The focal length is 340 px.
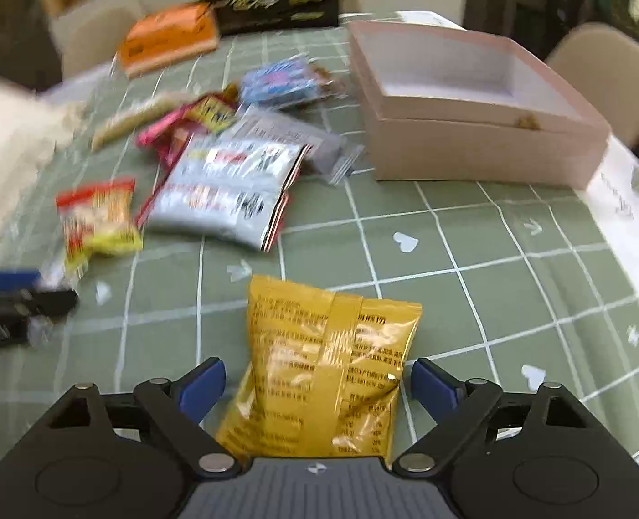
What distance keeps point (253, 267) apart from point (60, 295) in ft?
0.433

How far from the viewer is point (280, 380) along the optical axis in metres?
0.130

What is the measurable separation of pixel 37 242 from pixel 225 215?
19.5cm

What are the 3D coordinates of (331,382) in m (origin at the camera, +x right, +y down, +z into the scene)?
(0.005, 0.048, 0.128)

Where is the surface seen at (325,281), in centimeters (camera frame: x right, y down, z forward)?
(0.3, 1.2, 18.7)

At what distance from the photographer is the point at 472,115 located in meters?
0.190

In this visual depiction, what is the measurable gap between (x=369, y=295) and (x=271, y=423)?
87mm

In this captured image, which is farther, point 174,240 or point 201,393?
point 174,240

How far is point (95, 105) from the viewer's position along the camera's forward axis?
38.4 centimetres

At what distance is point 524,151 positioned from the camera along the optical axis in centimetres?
20.8

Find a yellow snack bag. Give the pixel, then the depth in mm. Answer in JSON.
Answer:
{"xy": [321, 372], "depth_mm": 131}

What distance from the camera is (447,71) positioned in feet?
1.084

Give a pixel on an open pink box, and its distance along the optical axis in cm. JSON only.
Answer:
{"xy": [471, 111], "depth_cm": 18.7}

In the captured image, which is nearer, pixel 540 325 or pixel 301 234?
pixel 540 325

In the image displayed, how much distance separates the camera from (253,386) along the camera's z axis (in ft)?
0.444

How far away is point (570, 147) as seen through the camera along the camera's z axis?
7.82 inches

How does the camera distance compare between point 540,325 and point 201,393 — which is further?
point 540,325

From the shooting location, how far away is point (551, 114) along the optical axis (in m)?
0.181

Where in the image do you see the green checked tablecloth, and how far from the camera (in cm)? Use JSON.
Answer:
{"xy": [471, 257], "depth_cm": 19.2}

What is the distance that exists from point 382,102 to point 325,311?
0.430 feet
